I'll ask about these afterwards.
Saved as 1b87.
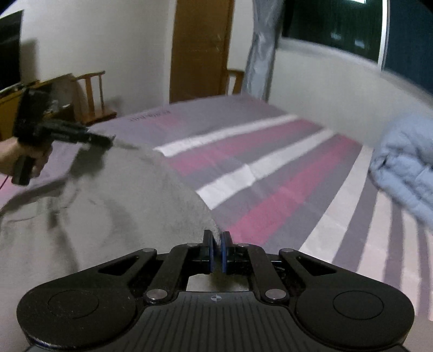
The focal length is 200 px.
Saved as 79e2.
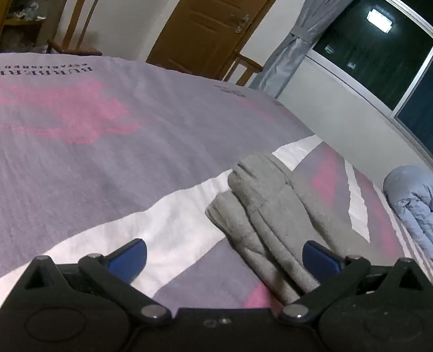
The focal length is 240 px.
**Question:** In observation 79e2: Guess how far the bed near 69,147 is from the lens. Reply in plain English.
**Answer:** It's about 0.17 m away.

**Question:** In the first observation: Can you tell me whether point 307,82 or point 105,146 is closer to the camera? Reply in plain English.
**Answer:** Pretty sure it's point 105,146.

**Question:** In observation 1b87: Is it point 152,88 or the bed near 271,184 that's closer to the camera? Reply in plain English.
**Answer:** The bed near 271,184 is closer.

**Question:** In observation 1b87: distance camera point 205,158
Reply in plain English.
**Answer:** Roughly 0.48 m from the viewpoint.

